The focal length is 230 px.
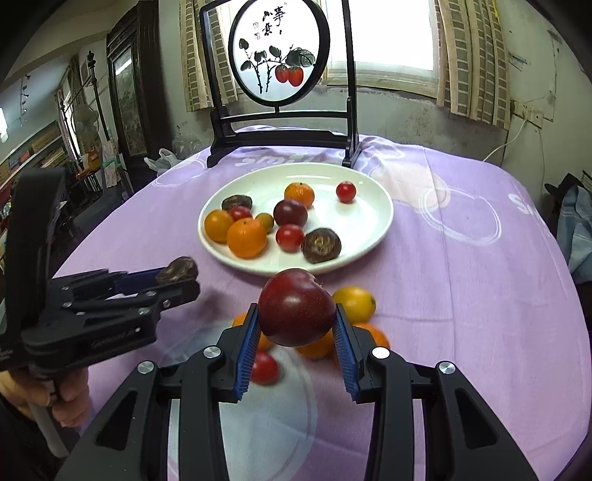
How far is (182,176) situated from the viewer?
478 millimetres

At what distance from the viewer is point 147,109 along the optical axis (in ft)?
3.37

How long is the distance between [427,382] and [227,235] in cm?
23.2

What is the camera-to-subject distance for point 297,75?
34.6 centimetres

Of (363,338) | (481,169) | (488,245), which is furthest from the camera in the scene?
(481,169)

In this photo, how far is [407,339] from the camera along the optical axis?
176 mm

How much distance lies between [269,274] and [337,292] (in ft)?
0.21

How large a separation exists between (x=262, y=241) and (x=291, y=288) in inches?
5.90

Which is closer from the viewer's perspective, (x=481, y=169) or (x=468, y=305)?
(x=468, y=305)

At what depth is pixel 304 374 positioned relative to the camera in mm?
166

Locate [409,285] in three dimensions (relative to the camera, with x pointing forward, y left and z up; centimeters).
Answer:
(21.7, -11.8, -3.5)

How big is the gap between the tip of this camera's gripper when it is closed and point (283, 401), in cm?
8.3

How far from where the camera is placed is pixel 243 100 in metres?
1.03

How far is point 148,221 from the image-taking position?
35.1cm

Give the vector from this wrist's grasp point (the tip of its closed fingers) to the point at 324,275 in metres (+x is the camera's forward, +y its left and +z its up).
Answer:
(0.109, -0.028, 0.012)

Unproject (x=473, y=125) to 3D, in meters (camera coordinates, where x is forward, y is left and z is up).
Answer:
(0.664, -0.778, 0.557)

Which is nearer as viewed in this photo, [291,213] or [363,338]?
[363,338]

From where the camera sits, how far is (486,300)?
0.18 m

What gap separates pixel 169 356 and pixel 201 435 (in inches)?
7.13

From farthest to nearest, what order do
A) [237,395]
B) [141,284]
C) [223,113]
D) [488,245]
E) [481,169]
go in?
[223,113] → [481,169] → [488,245] → [141,284] → [237,395]

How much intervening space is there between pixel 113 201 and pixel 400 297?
2037mm

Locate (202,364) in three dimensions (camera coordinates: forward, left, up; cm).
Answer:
(6.7, 3.3, -3.9)

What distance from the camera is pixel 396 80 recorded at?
710 mm

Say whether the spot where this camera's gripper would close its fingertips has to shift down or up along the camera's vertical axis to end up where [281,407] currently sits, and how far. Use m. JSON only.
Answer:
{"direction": "down", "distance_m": 0.083}

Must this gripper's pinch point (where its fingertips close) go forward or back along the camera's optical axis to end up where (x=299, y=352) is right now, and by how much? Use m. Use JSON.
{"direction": "forward", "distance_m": 0.038}

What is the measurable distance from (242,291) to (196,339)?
7.0 cm

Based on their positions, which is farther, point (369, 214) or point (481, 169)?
point (481, 169)
